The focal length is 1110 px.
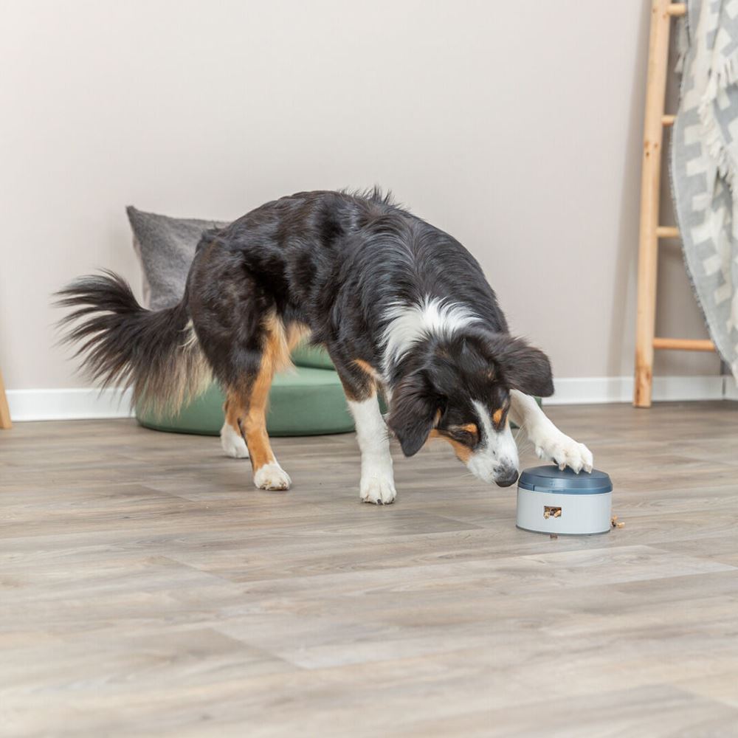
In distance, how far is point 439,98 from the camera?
4.59m

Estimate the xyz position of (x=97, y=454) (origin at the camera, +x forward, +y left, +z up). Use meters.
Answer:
(3.31, 0.81, -0.26)

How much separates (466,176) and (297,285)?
209 centimetres

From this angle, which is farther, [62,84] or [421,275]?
[62,84]

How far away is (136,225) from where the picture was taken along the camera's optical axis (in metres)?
4.01

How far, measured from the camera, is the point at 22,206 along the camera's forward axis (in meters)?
4.00

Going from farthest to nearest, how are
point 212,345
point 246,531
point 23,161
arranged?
point 23,161
point 212,345
point 246,531

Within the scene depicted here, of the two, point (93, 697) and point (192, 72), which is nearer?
point (93, 697)

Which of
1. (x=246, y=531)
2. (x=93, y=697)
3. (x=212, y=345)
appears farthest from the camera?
(x=212, y=345)

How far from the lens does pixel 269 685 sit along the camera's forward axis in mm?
1368

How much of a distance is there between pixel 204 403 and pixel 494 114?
1.90 metres

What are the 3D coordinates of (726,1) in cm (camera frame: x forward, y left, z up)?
(455, -147, 151)

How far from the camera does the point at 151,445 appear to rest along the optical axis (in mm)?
3549

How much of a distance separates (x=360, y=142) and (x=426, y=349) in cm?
232

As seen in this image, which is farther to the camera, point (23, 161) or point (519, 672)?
point (23, 161)

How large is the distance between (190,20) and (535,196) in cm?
164

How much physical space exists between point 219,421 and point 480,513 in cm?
144

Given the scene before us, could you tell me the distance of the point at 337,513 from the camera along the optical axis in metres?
2.49

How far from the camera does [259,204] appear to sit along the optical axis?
4363 mm

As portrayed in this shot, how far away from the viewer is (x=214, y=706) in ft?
4.27

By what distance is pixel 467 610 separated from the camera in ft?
5.61

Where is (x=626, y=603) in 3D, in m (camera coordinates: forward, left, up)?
(1.75, -0.41, -0.37)

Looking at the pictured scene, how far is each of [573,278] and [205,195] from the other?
5.58 feet
